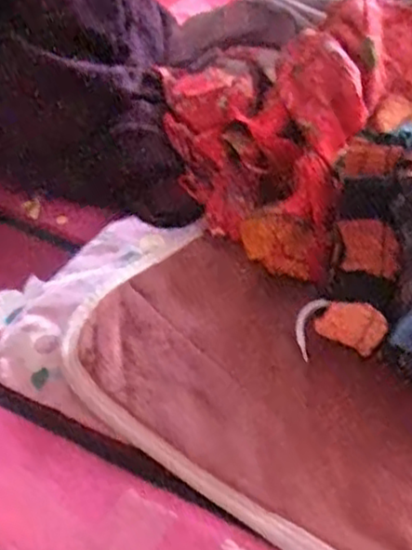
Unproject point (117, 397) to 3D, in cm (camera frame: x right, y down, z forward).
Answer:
(-6.9, 9.6, 57.0)

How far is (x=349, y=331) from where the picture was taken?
0.585 metres

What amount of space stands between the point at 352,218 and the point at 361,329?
3.93 inches

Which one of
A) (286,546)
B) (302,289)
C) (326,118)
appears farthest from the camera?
(326,118)

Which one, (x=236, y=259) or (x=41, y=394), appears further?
(x=236, y=259)

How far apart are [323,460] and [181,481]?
0.107 meters

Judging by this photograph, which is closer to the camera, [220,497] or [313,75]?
[220,497]

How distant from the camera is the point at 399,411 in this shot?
1.805 feet

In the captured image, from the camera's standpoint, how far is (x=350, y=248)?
61.2 cm

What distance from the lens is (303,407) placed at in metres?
0.570

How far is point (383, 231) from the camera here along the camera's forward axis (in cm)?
60.2

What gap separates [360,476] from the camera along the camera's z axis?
529 millimetres

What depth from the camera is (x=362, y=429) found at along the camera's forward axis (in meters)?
0.549

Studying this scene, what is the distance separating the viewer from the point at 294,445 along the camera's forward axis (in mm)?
552

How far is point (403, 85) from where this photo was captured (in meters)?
0.738

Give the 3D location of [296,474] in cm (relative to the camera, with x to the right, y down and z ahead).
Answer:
(6.7, 14.8, 53.6)

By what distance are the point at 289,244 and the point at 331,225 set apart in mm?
41

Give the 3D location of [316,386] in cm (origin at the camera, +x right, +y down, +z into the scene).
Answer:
(8.9, 9.0, 57.8)

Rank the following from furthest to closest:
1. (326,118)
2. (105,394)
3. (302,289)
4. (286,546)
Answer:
(326,118)
(302,289)
(105,394)
(286,546)

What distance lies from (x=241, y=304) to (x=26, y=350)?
18.5 centimetres

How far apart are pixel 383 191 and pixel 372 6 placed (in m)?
0.272

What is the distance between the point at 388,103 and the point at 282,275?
22.4 cm

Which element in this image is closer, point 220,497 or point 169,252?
point 220,497
